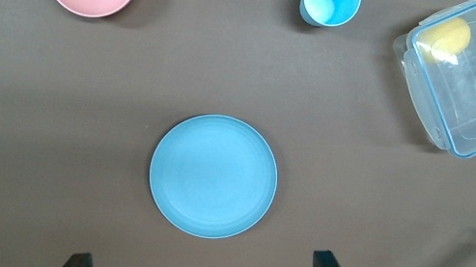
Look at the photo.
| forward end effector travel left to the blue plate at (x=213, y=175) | 43.5 cm |
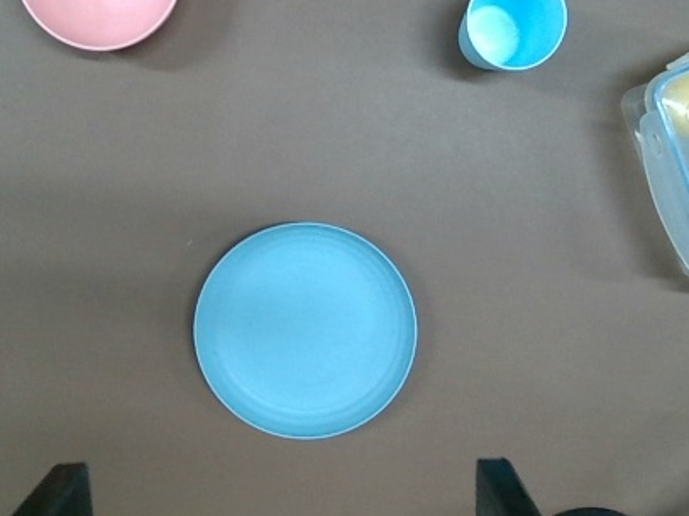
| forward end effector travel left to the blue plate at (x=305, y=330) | 43.7 cm |
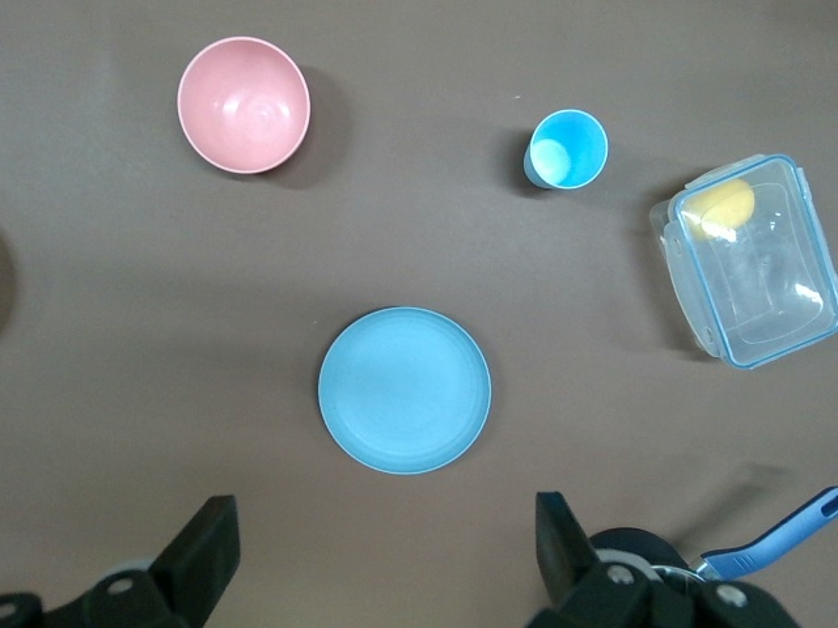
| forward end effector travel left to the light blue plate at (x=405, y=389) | 43.7 cm |
